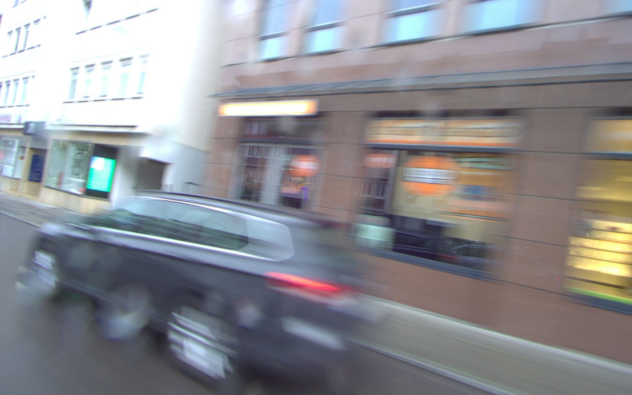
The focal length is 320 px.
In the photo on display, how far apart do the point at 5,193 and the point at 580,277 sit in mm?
22968

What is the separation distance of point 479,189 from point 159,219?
4908mm

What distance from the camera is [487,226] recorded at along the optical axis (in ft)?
21.2

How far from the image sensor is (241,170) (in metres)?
8.66

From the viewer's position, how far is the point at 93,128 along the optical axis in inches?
471

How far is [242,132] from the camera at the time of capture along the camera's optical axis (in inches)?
332

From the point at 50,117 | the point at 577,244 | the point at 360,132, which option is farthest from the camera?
the point at 50,117

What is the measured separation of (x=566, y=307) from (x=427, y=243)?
2176 mm

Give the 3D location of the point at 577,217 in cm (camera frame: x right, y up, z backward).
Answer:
(372, -16, -464)

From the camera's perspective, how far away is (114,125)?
1167 centimetres

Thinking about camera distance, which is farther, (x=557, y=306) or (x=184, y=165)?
(x=184, y=165)

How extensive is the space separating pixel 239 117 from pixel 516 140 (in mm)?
5653

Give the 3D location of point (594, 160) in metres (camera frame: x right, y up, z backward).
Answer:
(3.97, 0.63, -4.66)

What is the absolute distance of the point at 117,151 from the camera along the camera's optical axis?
12499 mm

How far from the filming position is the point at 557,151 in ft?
15.9

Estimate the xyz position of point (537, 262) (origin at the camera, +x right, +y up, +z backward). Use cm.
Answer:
(328, -81, -483)

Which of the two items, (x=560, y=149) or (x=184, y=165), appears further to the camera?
(x=184, y=165)

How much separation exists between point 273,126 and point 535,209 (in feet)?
22.0

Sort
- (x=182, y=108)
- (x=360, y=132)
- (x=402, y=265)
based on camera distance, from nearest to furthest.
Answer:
(x=402, y=265), (x=360, y=132), (x=182, y=108)

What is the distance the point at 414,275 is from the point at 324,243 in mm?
3632

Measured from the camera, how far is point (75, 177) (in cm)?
1347

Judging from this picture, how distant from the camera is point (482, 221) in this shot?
5.42 metres
